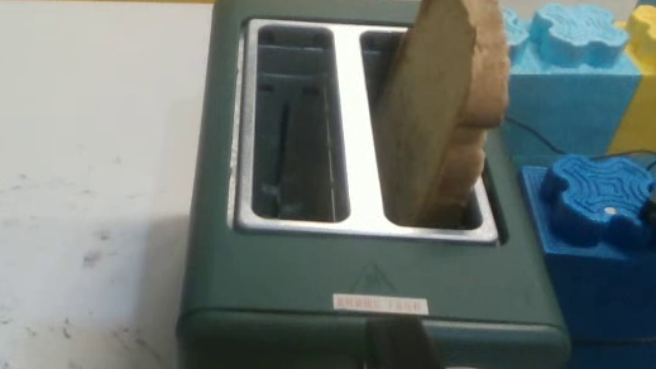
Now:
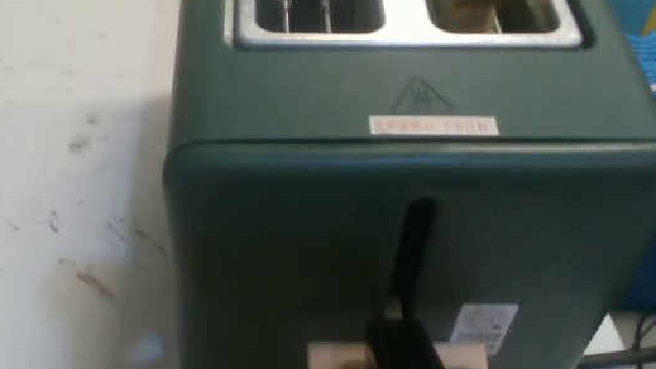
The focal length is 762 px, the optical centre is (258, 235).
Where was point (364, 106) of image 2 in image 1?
[330, 285]
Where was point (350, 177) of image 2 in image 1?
[317, 340]
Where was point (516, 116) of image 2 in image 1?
[442, 299]
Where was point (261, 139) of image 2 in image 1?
[251, 308]
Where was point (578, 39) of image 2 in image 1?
[495, 236]
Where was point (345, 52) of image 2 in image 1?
[318, 238]
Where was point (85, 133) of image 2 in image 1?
[97, 248]
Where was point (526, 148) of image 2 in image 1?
[448, 325]
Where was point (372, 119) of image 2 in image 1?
[335, 296]
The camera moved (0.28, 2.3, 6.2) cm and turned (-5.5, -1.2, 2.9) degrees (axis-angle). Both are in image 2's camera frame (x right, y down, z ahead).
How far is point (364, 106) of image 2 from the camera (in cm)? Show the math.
Same point in image 1: (330, 285)
Lens distortion: small
Without the rotation = (330, 285) rotated by (5.5, 1.2, -2.9) degrees = (347, 208)
Disparity in y = 208 - 106 = 102 px
Pixels from centre = 208 - 235 = -27 px
Depth = (focal length * move down - pixels from centre * move ahead) / disparity = (762 * 2.3 - (-27) * 6.2) / 102 = (1752.6 - (-167.4)) / 102 = 1920 / 102 = 18.8 cm
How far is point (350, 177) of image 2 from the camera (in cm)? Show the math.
Same point in image 1: (317, 340)
Lens distortion: small
Without the rotation = (317, 340) rotated by (5.5, 1.2, -2.9) degrees = (336, 263)
Disparity in y = 263 - 177 = 86 px
Pixels from centre = 263 - 235 = 28 px
Depth = (focal length * move down - pixels from centre * move ahead) / disparity = (762 * 2.3 - 28 * 6.2) / 86 = (1752.6 - 173.6) / 86 = 1579 / 86 = 18.4 cm
